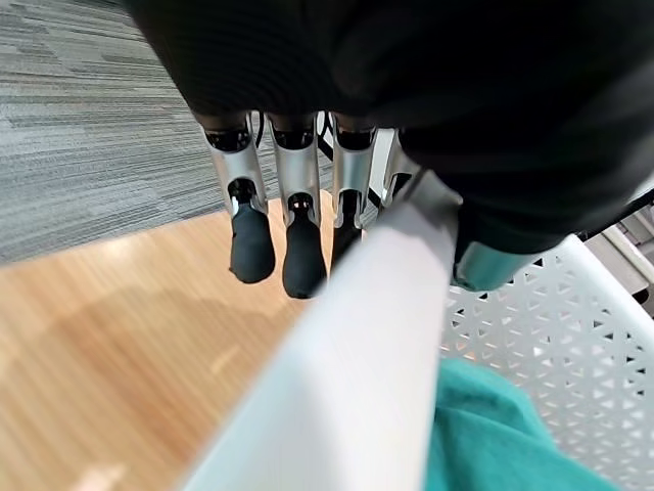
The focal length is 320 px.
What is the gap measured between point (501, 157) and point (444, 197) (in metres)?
0.026

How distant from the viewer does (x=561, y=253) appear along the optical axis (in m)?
0.204

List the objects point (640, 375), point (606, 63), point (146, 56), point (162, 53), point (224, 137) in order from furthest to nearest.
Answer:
point (146, 56) → point (640, 375) → point (224, 137) → point (162, 53) → point (606, 63)

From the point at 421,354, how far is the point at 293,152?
0.076 meters

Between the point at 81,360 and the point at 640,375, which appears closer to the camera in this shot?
the point at 81,360

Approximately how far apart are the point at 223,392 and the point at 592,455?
26.2cm

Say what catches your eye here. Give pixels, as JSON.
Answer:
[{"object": "teal cloth", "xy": [489, 440]}]

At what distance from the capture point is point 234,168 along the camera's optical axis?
106 millimetres

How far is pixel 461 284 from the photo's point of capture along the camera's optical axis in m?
0.088

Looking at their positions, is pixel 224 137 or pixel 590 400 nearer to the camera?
pixel 224 137

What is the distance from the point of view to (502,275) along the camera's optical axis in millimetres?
81

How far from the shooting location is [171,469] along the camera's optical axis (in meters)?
0.096

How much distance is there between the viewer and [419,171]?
9.2 cm

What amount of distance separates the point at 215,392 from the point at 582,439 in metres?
0.256

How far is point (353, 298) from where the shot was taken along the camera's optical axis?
2.40 inches

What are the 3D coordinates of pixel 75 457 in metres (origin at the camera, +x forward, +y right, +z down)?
(0.084, -0.069, 0.051)

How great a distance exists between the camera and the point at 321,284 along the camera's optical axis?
0.099 m

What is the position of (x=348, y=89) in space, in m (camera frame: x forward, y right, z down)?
(0.062, 0.003, -0.034)
